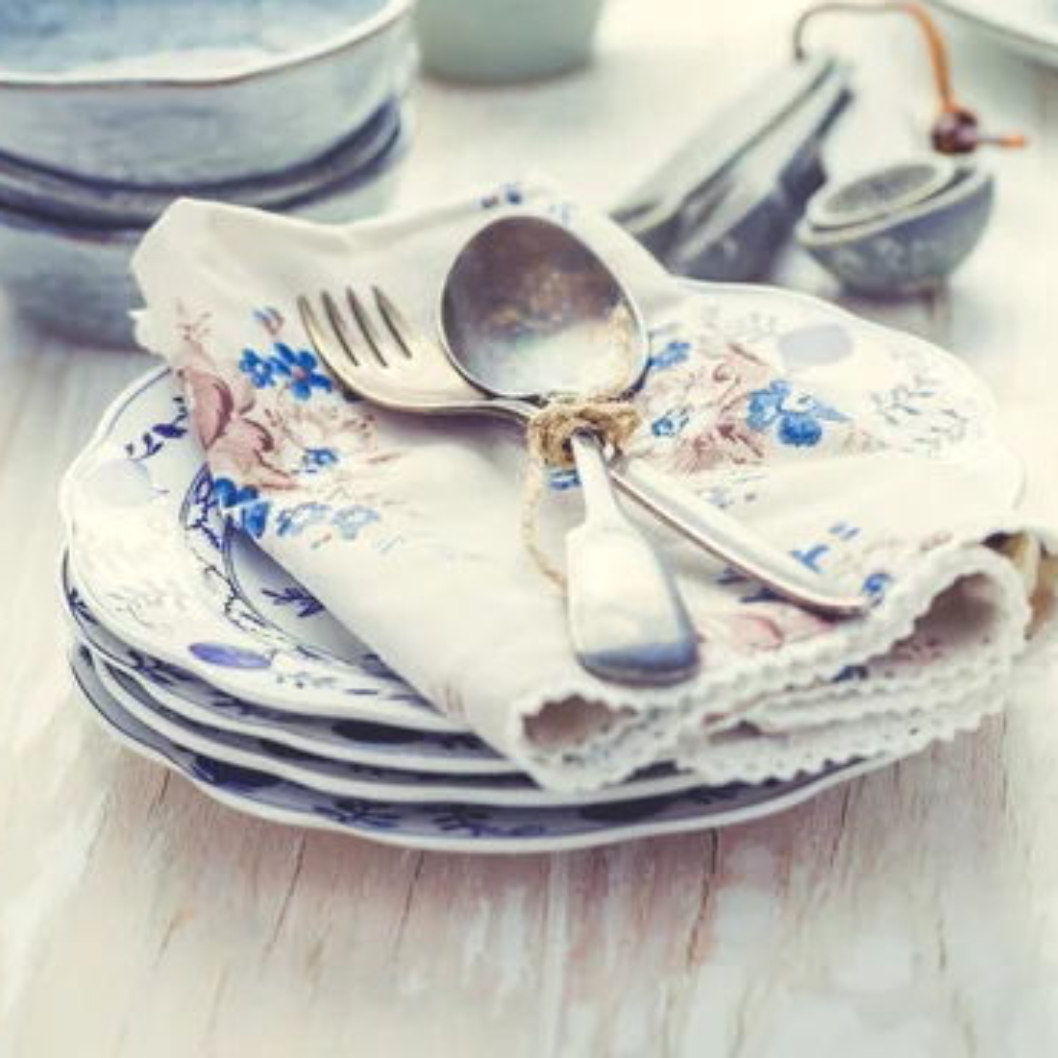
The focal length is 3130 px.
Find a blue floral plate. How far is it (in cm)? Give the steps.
Position in the image: (338, 676)
Edges: (79, 589), (970, 373)
Size in the image = √((970 - 79)² + (589 - 373)²) = 917 px
Physical size ≈ 19.4 cm
Distance from the camera = focal length · physical size / size in the image = 3130 · 19.4 / 917 = 66.2 cm
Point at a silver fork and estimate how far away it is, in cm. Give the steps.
Position in the image: (641, 482)
Edges: (301, 309), (860, 609)
Size in the image = √((860 - 301)² + (609 - 309)²) = 634 px
Physical size ≈ 13.1 cm
Distance from the camera = focal length · physical size / size in the image = 3130 · 13.1 / 634 = 64.7 cm
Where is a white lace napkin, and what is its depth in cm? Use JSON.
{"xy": [713, 422], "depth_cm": 67.4}
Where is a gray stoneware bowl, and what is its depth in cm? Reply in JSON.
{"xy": [105, 255], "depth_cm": 77.7}
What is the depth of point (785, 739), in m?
0.60
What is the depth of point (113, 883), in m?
0.62
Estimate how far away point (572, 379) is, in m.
0.70
